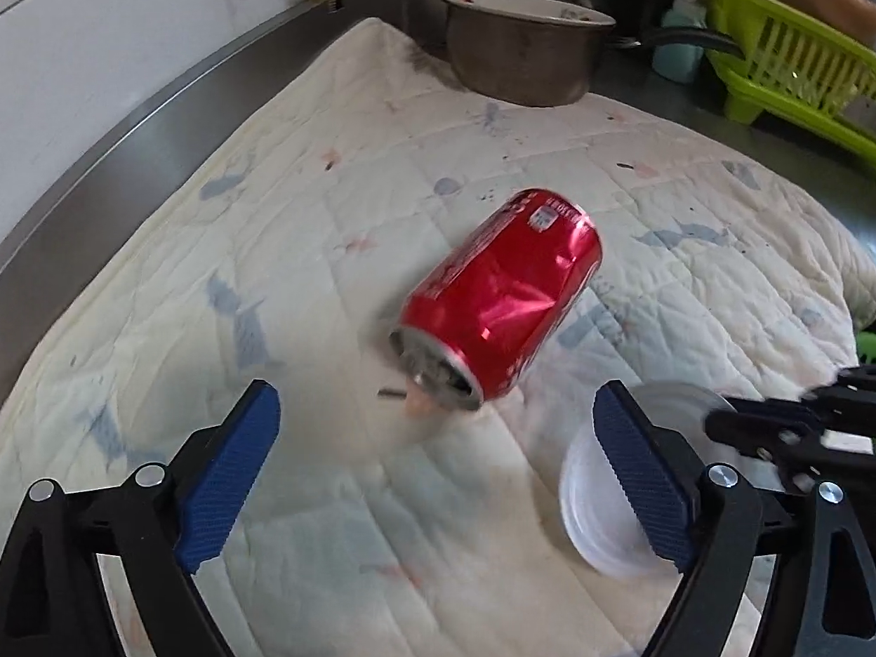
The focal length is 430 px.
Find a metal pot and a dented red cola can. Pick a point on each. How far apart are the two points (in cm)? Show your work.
Metal pot: pixel (523, 46), depth ≈ 36.2 cm
Dented red cola can: pixel (495, 297), depth ≈ 18.1 cm
Gap in the image plane ≈ 22.6 cm
Depth gap = 36.2 - 18.1 = 18.1 cm
Straight-line distance = √(gap in the image plane² + depth gap²) = √(22.6² + 18.1²) = 29.0 cm
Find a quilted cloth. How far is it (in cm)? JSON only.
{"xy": [307, 250], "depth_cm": 28.2}
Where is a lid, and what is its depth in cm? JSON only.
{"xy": [594, 508], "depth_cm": 15.7}
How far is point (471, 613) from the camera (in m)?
0.142
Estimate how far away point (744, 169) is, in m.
0.345
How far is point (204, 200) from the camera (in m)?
0.263
